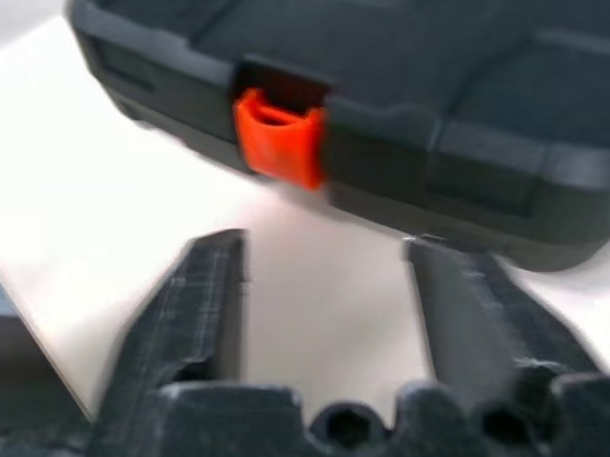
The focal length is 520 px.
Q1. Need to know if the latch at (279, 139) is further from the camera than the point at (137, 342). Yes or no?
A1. Yes

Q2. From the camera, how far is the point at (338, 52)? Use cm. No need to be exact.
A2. 17 cm

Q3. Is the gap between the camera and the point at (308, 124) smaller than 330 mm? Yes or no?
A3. Yes

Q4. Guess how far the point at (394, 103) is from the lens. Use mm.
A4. 154 mm

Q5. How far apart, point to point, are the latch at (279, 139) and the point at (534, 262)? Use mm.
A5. 89 mm

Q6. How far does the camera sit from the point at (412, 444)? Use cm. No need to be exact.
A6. 6 cm

